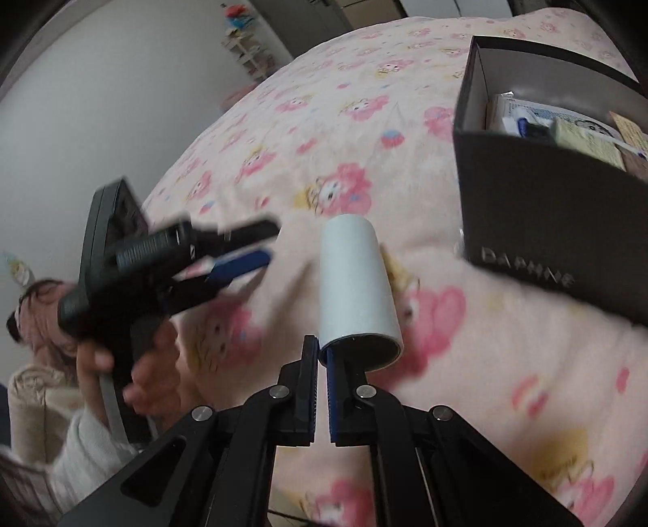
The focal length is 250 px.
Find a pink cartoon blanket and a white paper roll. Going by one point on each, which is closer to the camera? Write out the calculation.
Pink cartoon blanket: pixel (349, 129), depth ~ 29.8 cm
White paper roll: pixel (359, 319), depth ~ 11.2 cm
Comparison: 11.2 < 29.8
Closer to the camera: white paper roll
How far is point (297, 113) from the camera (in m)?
0.41
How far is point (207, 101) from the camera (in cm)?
166.5
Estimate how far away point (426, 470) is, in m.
0.05
